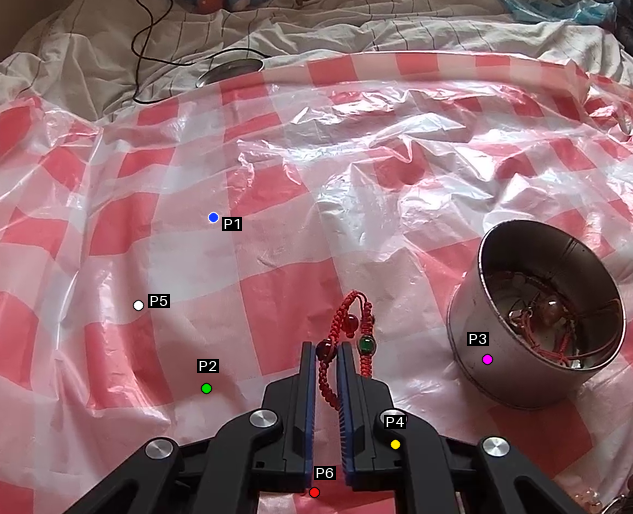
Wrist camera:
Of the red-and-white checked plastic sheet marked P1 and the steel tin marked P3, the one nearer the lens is the steel tin.
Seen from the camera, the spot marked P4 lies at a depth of three inches.
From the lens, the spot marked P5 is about seven inches away.
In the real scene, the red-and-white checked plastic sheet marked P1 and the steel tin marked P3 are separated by seven inches, point to point.
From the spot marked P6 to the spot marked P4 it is four inches.
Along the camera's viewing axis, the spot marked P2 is six inches out.
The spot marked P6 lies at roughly five inches from the camera.
